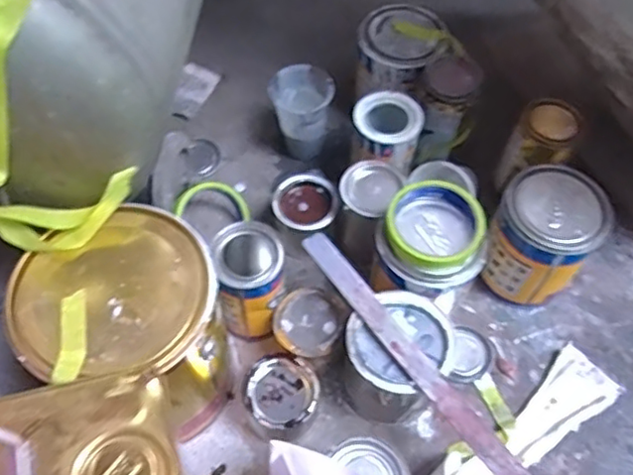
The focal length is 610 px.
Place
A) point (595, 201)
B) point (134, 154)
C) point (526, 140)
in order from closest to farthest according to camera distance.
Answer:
point (134, 154) → point (595, 201) → point (526, 140)

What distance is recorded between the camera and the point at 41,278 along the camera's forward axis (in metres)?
0.487

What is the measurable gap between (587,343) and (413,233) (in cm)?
26.0

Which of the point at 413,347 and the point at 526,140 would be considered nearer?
the point at 413,347

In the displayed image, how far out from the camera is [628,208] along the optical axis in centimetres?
81.3

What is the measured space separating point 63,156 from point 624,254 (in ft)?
2.136

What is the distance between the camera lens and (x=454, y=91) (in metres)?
0.706

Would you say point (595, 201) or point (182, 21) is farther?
point (595, 201)

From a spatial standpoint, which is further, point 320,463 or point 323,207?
point 323,207

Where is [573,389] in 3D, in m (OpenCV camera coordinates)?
(0.274, 0.161, 0.658)

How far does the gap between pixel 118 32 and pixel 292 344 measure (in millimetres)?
332

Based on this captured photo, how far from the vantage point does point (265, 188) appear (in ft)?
2.651

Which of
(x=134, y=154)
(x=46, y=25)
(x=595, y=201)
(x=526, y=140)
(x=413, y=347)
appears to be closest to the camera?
(x=46, y=25)

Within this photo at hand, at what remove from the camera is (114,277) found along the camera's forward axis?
492 mm

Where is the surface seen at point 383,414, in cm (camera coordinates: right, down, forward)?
(6.9, 18.2, 63.2)

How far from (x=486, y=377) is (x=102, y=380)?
1.376 feet

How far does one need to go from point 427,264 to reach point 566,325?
0.229m

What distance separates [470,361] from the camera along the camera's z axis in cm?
66.6

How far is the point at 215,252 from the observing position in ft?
1.993

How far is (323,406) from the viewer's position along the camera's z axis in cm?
65.2

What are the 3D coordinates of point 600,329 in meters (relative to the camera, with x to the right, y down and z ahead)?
(0.324, 0.105, 0.708)

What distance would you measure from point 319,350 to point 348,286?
7.2 centimetres

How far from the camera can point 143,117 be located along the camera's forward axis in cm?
47.0
